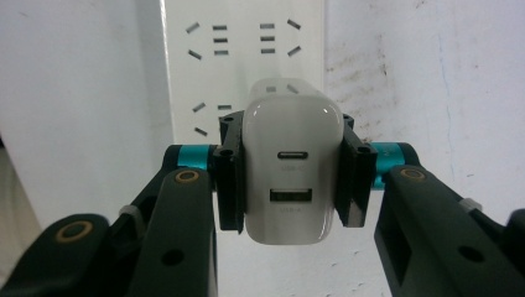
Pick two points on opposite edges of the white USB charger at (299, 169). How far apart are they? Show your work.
Actual size ≈ 3.0 cm
Edge pixels: (247, 169), (336, 169)
Apparent size = 336 − 247 = 89 px
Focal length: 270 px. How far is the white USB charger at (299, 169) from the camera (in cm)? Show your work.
Distance = focal length × actual size / apparent size = 270 × 3.0 / 89 = 9.1 cm
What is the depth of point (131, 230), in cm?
6.4
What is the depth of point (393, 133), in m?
0.186
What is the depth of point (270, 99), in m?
0.087
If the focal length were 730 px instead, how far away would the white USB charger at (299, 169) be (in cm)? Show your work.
Distance = focal length × actual size / apparent size = 730 × 3.0 / 89 = 24.6 cm
